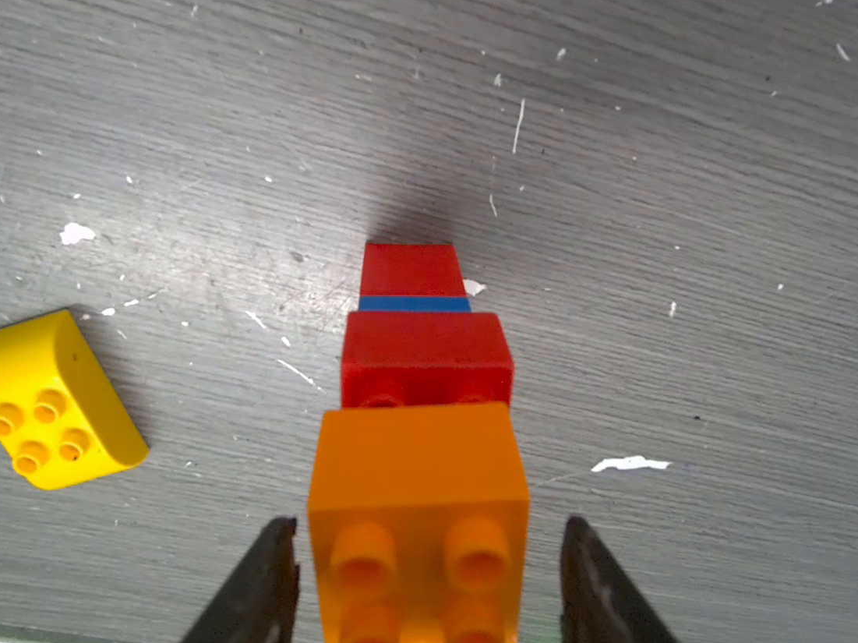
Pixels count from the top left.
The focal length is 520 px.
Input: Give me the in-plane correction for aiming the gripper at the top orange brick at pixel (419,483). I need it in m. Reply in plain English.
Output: The in-plane displacement between the gripper axis and the top orange brick at pixel (419,483) amounts to 0.003 m to the left and 0.027 m up.
